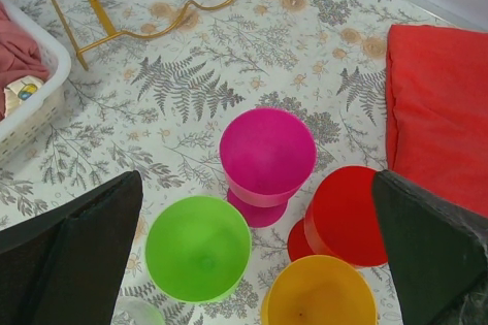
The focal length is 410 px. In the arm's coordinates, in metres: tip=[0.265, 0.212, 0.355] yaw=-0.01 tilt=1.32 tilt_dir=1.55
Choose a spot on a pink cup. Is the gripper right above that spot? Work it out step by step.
Pink cup: at (266, 145)
Spot straight below the gripper: (249, 254)
Gap right in the picture ≈ 0.018 m
Gap up in the picture ≈ 0.114 m
Picture right, in the arm's axes = (cos(yaw), sin(yaw)) = (cos(-0.01), sin(-0.01)) = (1.000, -0.010)
Picture up, in the arm's axes = (-sin(yaw), cos(yaw)) = (0.010, 1.000)
Move = gap right × picture right + gap up × picture up = 0.018 × (1.000, -0.010) + 0.114 × (0.010, 1.000) = (0.019, 0.114) m
Goal = tip + move = (0.265, 0.212) + (0.019, 0.114) = (0.284, 0.326) m
Length of the move = √(0.019² + 0.114²) = 0.116 m
Lined up (within 0.02 m)? 0.116 ≥ 0.02, so no
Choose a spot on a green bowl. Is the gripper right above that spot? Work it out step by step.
Green bowl: at (199, 240)
Spot straight below the gripper: (249, 254)
Gap right in the picture ≈ -0.046 m
Gap up in the picture ≈ 0.022 m
Picture right, in the arm's axes = (cos(yaw), sin(yaw)) = (cos(-0.01), sin(-0.01)) = (1.000, -0.010)
Picture up, in the arm's axes = (-sin(yaw), cos(yaw)) = (0.010, 1.000)
Move = gap right × picture right + gap up × picture up = -0.046 × (1.000, -0.010) + 0.022 × (0.010, 1.000) = (-0.046, 0.022) m
Goal = tip + move = (0.265, 0.212) + (-0.046, 0.022) = (0.219, 0.234) m
Length of the move = √((-0.046)² + 0.022²) = 0.051 m
Lined up (within 0.02 m)? 0.051 ≥ 0.02, so no
